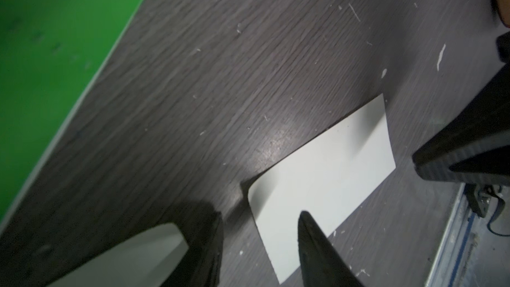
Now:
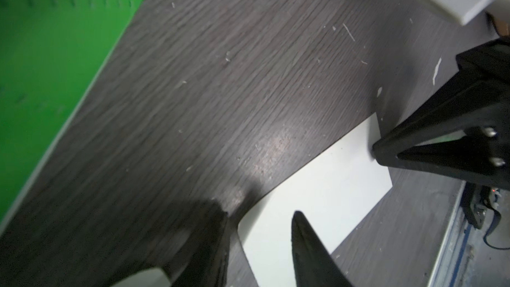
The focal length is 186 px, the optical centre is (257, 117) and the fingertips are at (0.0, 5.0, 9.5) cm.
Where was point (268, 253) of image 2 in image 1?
[276, 223]
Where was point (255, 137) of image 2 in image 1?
[264, 108]
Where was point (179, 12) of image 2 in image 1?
out of view
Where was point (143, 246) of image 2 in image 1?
[161, 203]
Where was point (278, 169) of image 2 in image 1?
[286, 141]
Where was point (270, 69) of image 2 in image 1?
[279, 43]
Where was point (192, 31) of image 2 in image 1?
[206, 1]
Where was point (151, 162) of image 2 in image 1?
[167, 124]
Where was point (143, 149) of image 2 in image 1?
[161, 111]
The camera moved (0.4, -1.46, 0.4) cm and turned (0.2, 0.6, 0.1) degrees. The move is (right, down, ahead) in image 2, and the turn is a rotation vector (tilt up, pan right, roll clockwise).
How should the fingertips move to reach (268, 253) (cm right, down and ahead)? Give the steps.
Same point in image 1: (276, 223)
Lens distortion: small
With the camera's turn undone = (276, 223) rotated by (-0.2, -0.6, -0.1) degrees = (274, 224)
Parallax in y = 224 - 253 = -29 px
Pixels from centre = 224 - 117 = 107 px
Depth = (focal length · move down - pixels from centre · move ahead) / parallax = (186 · (-1.46) - 107 · 0.4) / (-29) = (-271.56 - 42.8) / (-29) = -314.36 / (-29) = 10.8 cm
Right of the camera ≈ 0.6 cm
Down from the camera ≈ 7.4 cm
Offset = (right, down, depth) - fingertips = (0.6, 7.4, 10.8) - (0.0, 5.0, 9.5) = (0.6, 2.4, 1.3) cm
Is that point where the fingertips would close? no
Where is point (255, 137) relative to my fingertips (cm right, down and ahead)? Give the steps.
Same point in image 1: (264, 108)
Lens distortion: small
With the camera's turn undone = (264, 108) rotated by (-0.2, -0.6, -0.1) degrees = (262, 109)
Parallax in y = 109 - 137 = -28 px
Pixels from centre = 109 - 117 = -8 px
Depth = (focal length · move down - pixels from centre · move ahead) / parallax = (186 · (-1.46) - (-8) · 0.4) / (-28) = (-271.56 - (-3.2)) / (-28) = -268.36 / (-28) = 9.6 cm
Right of the camera = (x - centre x) · depth / focal length = (255 - 257) · 9.6 / 186 = -0.1 cm
Down from the camera = (y - centre y) · depth / focal length = (137 - 117) · 9.6 / 186 = 1.0 cm
Offset = (right, down, depth) - fingertips = (-0.1, 1.0, 9.6) - (0.0, 5.0, 9.5) = (-0.1, -4.0, 0.1) cm
Is that point where the fingertips would close? no
